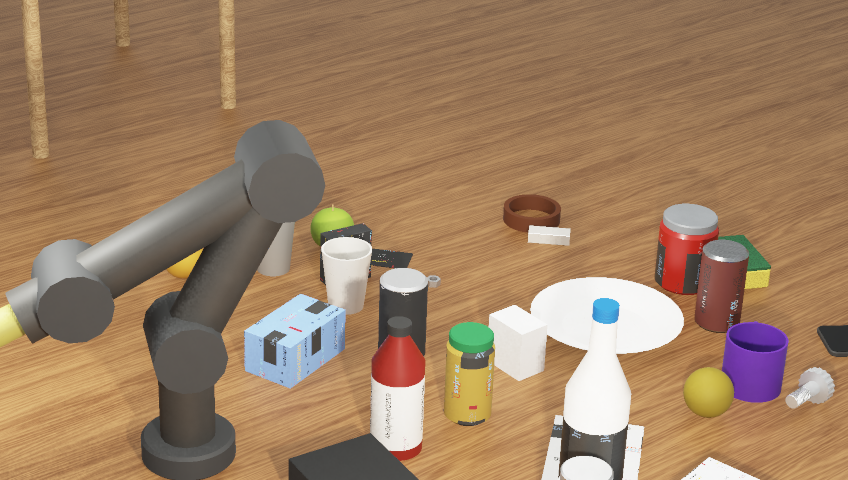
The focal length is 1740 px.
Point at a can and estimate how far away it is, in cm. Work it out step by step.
Pixel: (404, 301)
Edge pixels: (379, 310), (426, 312)
Span in the image = √((426 − 379)² + (312 − 310)²) = 47 px
True span ≈ 6.4 cm
Distance from the camera = focal length × true span ÷ span in the image = 1740 × 6.4 ÷ 47 = 236.9 cm
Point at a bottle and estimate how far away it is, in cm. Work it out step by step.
Pixel: (398, 391)
Edge pixels: (396, 457), (399, 316)
Span in the image = √((399 − 396)² + (457 − 316)²) = 141 px
True span ≈ 18.6 cm
Distance from the camera = focal length × true span ÷ span in the image = 1740 × 18.6 ÷ 141 = 229.5 cm
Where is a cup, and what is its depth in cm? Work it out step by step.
Pixel: (346, 272)
Edge pixels: (346, 237), (346, 314)
Span in the image = 314 − 237 = 77 px
True span ≈ 11.3 cm
Distance from the camera = focal length × true span ÷ span in the image = 1740 × 11.3 ÷ 77 = 255.4 cm
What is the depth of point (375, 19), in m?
3.626
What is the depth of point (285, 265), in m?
2.622
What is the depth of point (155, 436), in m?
2.171
